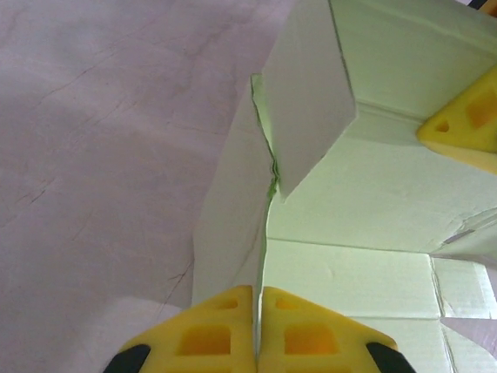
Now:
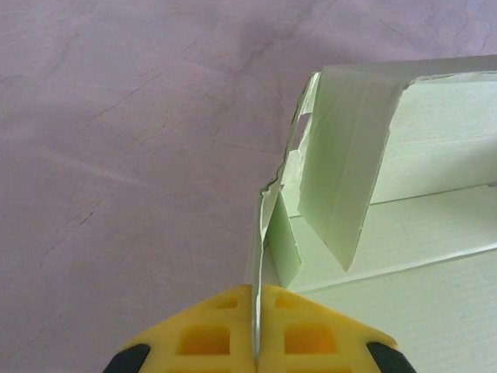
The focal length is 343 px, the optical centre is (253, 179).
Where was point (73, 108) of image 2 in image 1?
[22, 85]
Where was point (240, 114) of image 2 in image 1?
[195, 97]
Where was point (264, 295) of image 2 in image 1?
on the gripper
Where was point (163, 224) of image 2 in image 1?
[116, 202]
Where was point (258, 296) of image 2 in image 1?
on the gripper
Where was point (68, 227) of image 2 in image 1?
[19, 204]
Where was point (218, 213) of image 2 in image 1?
[171, 192]
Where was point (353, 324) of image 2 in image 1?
on the gripper
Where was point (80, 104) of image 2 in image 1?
[30, 81]
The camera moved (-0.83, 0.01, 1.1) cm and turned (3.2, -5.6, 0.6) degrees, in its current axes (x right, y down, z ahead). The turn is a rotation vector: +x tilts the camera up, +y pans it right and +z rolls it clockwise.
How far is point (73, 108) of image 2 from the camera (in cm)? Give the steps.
Same point in image 1: (22, 85)
Lens distortion: small
Corrected for the turn = (22, 85) rotated by (-3.2, 5.6, -0.6) degrees = (70, 112)
Shift in y = 112 - 108 = 4 px, too small to triangulate
Estimated depth ≈ 19.4 cm
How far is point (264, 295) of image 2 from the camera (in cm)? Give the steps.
Same point in image 1: it moves with the camera, so can't triangulate
Estimated depth ≈ 8.4 cm
